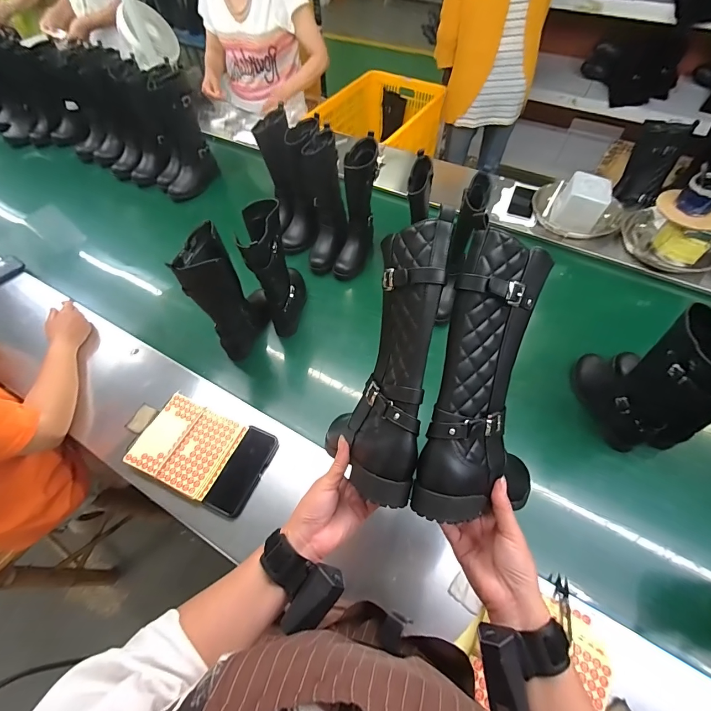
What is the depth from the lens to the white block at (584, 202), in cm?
100.9
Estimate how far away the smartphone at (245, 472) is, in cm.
69.6
